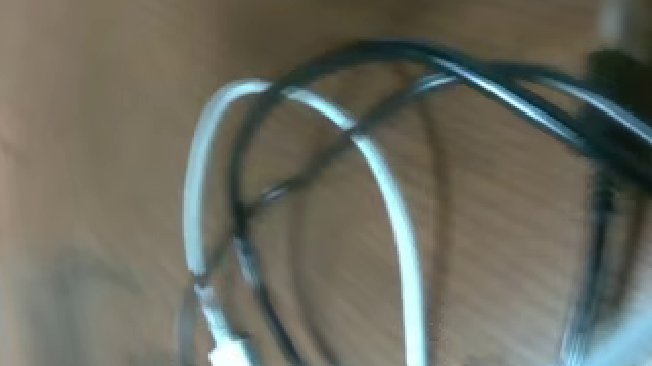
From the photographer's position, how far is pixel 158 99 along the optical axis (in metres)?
0.28

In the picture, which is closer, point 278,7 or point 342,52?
point 342,52

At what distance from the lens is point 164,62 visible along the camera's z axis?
0.917 feet

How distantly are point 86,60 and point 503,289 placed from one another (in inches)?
10.29

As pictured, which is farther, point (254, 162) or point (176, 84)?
point (176, 84)

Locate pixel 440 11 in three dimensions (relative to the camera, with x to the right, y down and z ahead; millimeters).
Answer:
(30, -44, 171)

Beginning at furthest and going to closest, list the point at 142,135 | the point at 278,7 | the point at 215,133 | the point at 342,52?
1. the point at 142,135
2. the point at 215,133
3. the point at 278,7
4. the point at 342,52

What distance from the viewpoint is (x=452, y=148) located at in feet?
0.54

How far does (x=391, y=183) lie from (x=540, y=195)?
0.150 ft

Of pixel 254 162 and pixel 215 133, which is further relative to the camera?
pixel 215 133

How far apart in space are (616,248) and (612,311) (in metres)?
0.01

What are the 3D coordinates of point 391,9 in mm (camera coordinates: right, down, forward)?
(18, -48, 184)

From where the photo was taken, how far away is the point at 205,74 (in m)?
0.26

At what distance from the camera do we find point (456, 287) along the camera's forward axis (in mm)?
160

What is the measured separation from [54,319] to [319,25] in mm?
232

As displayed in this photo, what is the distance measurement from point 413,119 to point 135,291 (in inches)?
6.43

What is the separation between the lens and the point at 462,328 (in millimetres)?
157

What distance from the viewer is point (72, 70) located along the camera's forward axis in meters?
0.35

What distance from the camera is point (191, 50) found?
26.4 cm

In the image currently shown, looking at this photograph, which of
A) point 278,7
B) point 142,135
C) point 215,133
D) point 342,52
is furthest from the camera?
point 142,135

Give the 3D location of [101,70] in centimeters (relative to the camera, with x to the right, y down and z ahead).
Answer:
(-10.5, -5.3, 32.7)

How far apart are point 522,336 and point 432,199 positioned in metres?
0.04

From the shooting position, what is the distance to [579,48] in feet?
0.46
